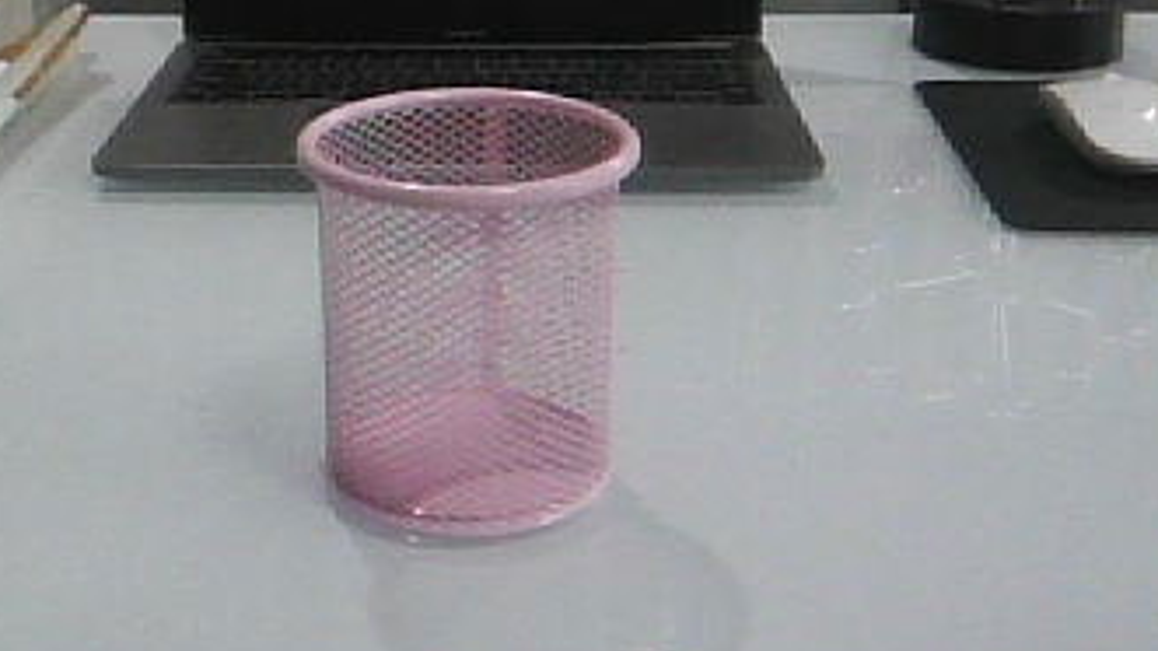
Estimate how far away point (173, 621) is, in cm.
42.7
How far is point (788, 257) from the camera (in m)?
0.646
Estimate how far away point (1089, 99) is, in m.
0.727
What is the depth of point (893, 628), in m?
0.420
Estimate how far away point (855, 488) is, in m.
0.483
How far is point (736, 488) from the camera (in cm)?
48.6
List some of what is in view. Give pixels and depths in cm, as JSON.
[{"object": "white computer mouse", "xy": [1128, 120], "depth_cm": 70.9}, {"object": "pink mesh pen holder", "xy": [470, 236], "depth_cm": 41.9}]
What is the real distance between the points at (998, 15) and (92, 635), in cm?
62.0
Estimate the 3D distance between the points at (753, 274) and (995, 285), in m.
0.086
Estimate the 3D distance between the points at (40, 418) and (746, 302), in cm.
24.6
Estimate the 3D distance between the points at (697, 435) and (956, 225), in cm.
21.7
